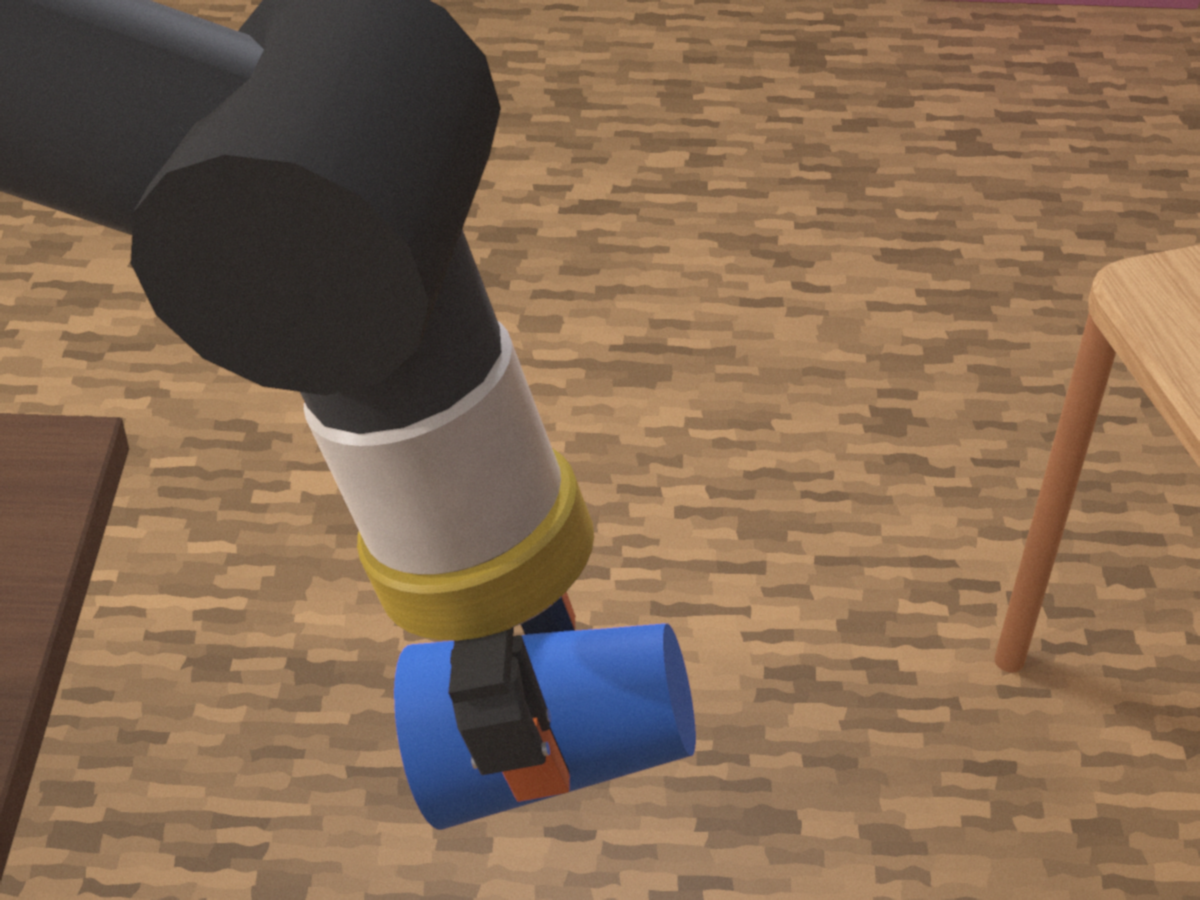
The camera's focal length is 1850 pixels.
(1) Check: point (379, 76) nearer than 100cm to camera? (Y/N)
Solution: Y
(2) From this vantage point, how far off is point (721, 316)?
Solution: 205.5cm
(3) Would point (28, 86) be farther from the viewpoint than the cup at pixel (587, 696)? (Y/N)
Solution: N
(4) What depth does the camera see point (442, 1) at?
Solution: 249.6cm
(5) is point (787, 149) behind point (361, 182) depth-wise
(Y/N)
Solution: Y
(6) Quick one: depth of point (258, 109)?
Solution: 50.1cm
(7) From point (28, 86), how far is the cup at pixel (587, 696)?
Solution: 28.4cm
